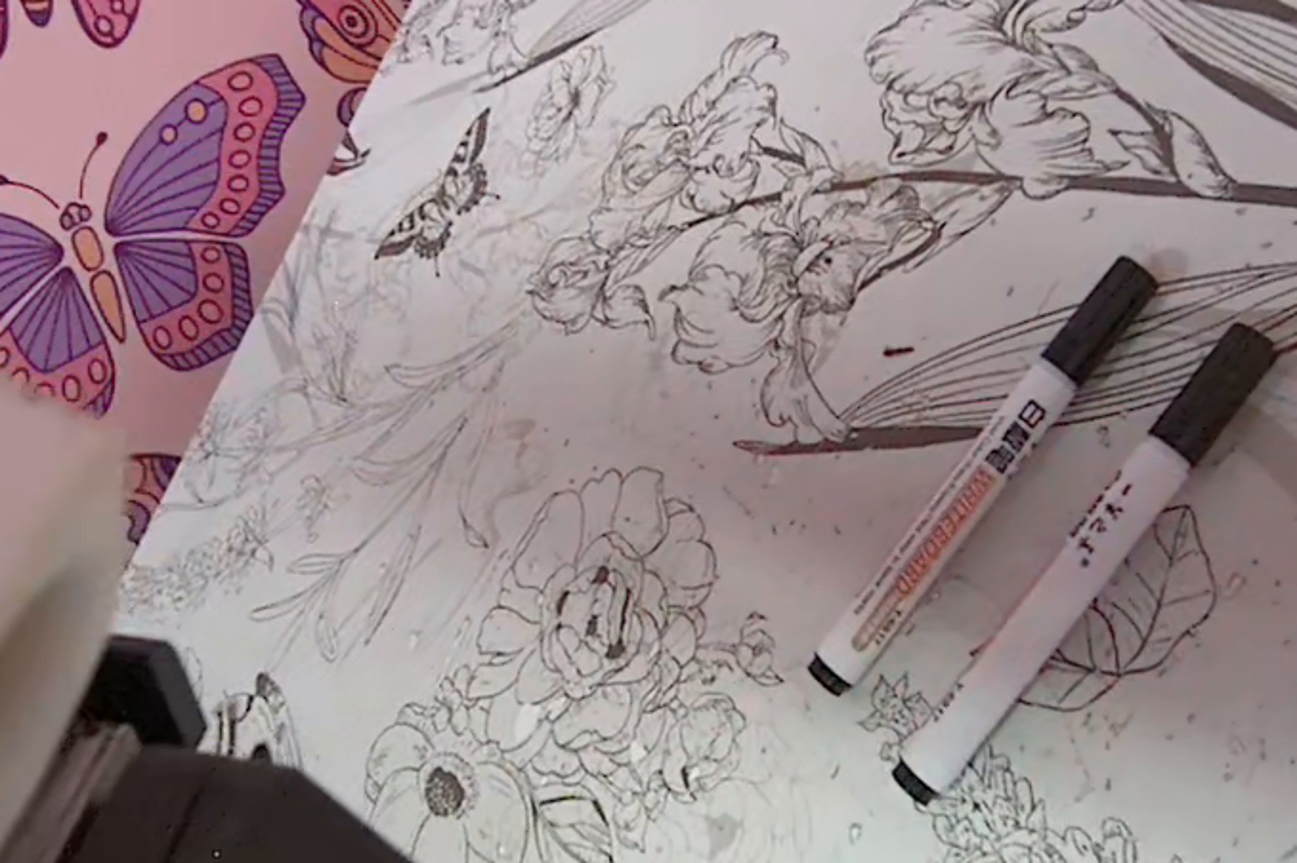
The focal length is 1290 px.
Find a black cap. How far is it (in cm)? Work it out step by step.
Pixel: (1242, 352)
Endpoints: (1170, 448), (1261, 333)
Span in pixels = √((1261 − 1170)² + (448 − 333)²) = 147 px
Physical span ≈ 3.4 cm
Distance from the camera = focal length × physical span ÷ span in pixels = 1290 × 3.4 ÷ 147 = 29.8 cm
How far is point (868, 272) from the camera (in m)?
0.43
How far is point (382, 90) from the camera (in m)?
0.73
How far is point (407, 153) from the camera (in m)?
0.68
